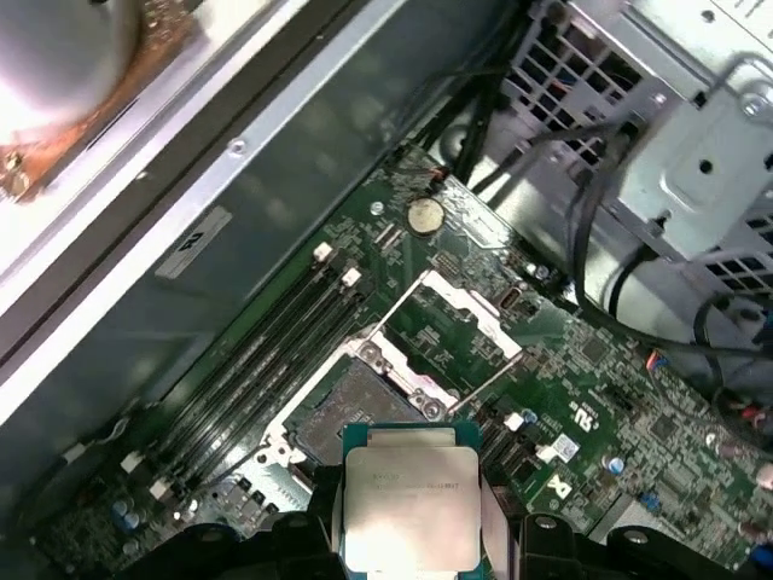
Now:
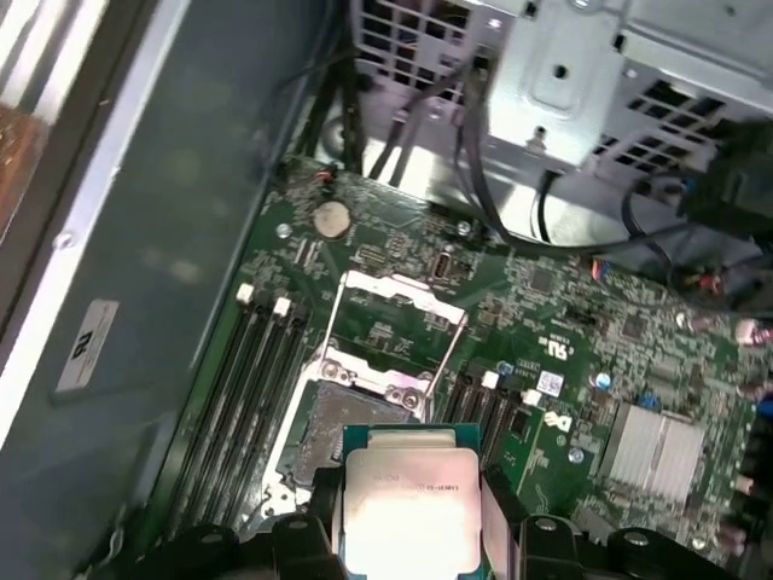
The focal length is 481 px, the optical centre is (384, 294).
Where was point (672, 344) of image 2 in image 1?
[693, 459]
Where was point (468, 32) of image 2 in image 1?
[628, 96]
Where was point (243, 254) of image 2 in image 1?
[331, 215]
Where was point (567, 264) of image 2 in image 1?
[623, 343]
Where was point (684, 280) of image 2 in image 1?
[728, 404]
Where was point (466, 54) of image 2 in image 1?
[615, 115]
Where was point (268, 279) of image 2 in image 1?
[345, 247]
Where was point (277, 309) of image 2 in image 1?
[345, 278]
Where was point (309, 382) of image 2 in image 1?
[345, 356]
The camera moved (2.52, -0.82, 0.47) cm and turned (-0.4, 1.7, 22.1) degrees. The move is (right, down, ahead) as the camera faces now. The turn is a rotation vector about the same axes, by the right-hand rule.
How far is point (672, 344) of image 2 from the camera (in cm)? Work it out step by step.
In image 1: (693, 459)
Lens distortion: small
Without the rotation = (693, 459) rotated by (0.4, -1.7, -22.1) degrees = (711, 329)
Disparity in x = 711 − 672 = 39 px
Pixels from centre = 711 − 384 = 327 px
Depth = (focal length × move right − pixels from centre × move ahead) / disparity = (481 × 2.52 − 327 × 0.47) / 39 = (1212.12 − 153.69) / 39 = 1058.43 / 39 = 27.1 cm
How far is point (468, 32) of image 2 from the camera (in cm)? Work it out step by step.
In image 1: (628, 96)
Lens distortion: small
Without the rotation = (628, 96) rotated by (0.4, -1.7, -22.1) degrees = (520, 20)
Disparity in x = 520 − 468 = 52 px
Pixels from centre = 520 − 384 = 136 px
Depth = (focal length × move right − pixels from centre × move ahead) / disparity = (481 × 2.52 − 136 × 0.47) / 52 = (1212.12 − 63.92) / 52 = 1148.2 / 52 = 22.1 cm
